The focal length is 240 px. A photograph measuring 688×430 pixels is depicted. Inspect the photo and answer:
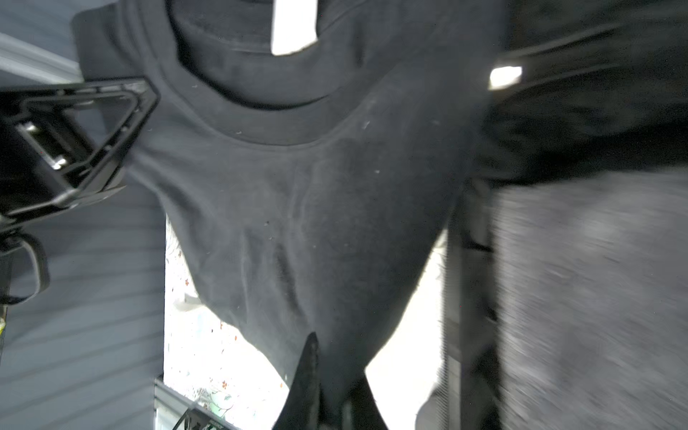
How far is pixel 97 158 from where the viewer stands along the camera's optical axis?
15.7 centimetres

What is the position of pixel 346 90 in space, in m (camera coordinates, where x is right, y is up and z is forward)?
(0.007, 0.055, 0.117)

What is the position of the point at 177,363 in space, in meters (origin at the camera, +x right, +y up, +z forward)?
(-0.380, -0.354, 0.591)

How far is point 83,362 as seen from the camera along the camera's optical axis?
556 millimetres

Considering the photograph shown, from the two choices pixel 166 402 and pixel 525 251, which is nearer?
pixel 525 251

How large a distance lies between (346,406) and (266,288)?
106 mm

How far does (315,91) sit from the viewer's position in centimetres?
13.1

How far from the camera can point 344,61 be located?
0.121m

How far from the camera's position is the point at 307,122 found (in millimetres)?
125

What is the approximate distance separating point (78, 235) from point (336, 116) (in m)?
0.763

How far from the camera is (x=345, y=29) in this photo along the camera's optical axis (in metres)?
0.118

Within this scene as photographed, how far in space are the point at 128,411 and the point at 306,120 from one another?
0.874m

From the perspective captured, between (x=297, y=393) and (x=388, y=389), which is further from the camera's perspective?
(x=388, y=389)

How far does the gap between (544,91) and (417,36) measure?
4.44 inches

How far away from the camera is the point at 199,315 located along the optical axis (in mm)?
550

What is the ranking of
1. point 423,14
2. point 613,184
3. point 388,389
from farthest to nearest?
point 388,389, point 613,184, point 423,14

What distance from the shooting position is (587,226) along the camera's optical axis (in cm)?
15.0

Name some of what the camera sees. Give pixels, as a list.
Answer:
- cloth (316,185)
